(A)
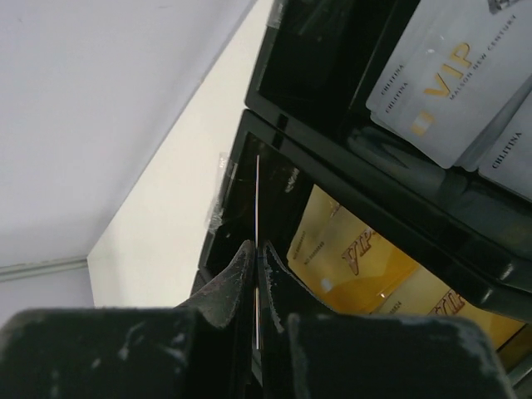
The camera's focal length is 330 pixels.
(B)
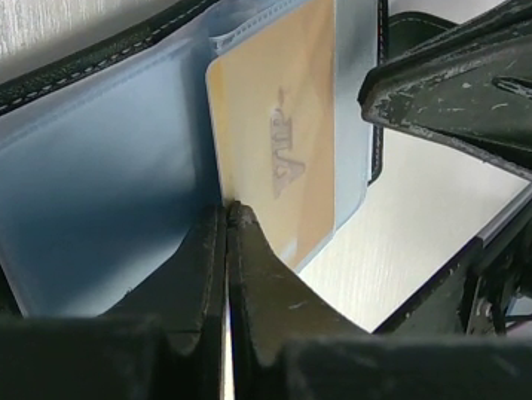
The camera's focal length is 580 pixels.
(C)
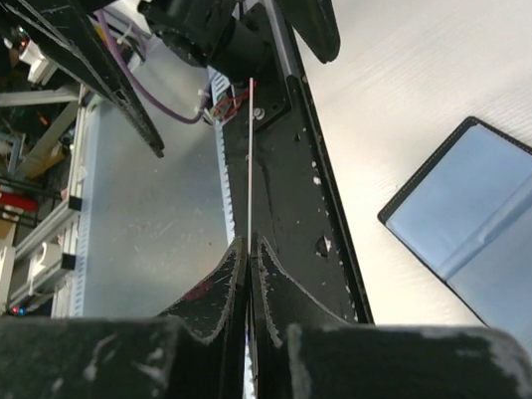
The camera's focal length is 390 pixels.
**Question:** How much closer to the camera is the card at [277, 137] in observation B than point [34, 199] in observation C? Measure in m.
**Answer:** 3.278m

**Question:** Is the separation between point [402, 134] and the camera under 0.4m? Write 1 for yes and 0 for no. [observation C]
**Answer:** 1

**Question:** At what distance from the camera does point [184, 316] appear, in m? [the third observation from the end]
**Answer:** 0.034m

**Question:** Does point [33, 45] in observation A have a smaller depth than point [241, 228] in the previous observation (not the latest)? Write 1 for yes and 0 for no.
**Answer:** 0

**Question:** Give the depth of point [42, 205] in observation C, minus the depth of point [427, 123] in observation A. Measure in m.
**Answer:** 3.194m

